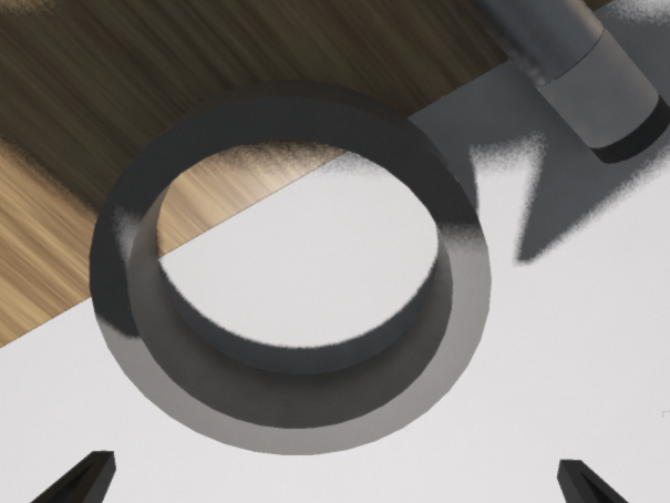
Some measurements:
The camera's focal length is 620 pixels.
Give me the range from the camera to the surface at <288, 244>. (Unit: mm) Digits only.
166
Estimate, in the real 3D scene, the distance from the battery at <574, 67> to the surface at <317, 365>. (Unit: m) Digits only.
0.104
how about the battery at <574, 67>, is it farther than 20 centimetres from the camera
no
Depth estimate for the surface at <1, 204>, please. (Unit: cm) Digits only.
16.2
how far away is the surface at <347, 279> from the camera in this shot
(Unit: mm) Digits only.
170
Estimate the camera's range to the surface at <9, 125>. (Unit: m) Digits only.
0.154
